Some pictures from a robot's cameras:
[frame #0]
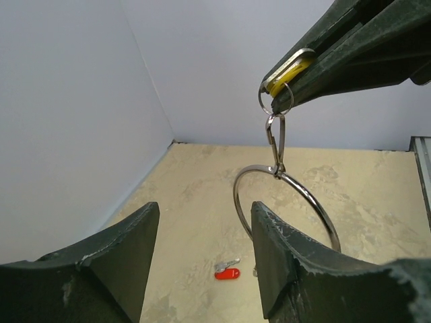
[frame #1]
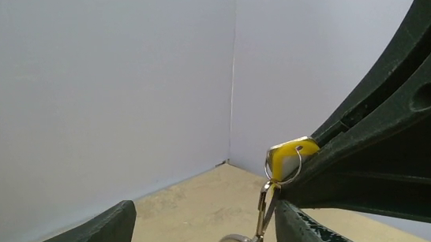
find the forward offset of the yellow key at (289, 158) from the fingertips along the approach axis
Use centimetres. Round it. 1 cm from the fingertips.
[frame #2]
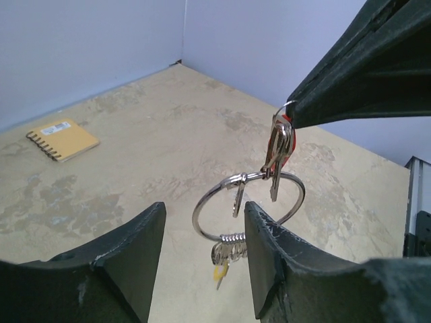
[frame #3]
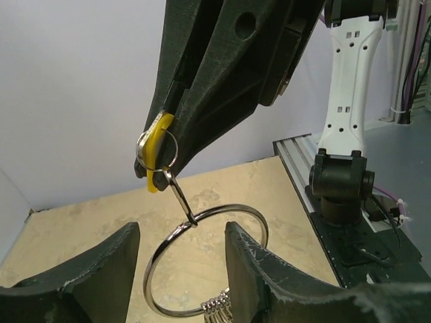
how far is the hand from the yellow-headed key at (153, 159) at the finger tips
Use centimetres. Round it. About 4 cm from the yellow-headed key at (153, 159).
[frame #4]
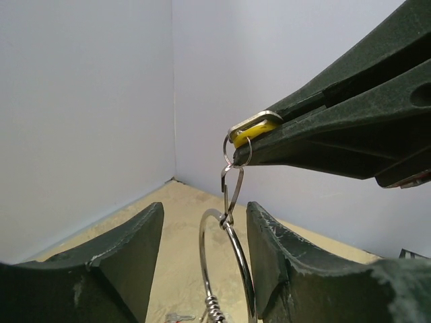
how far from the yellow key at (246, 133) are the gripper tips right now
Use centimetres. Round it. Looks like 5 cm.
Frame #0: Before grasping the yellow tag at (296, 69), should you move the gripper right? Yes.
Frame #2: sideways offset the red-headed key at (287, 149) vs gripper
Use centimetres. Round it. Probably 4 cm to the right.
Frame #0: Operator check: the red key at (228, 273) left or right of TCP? Right, as far as I can tell.
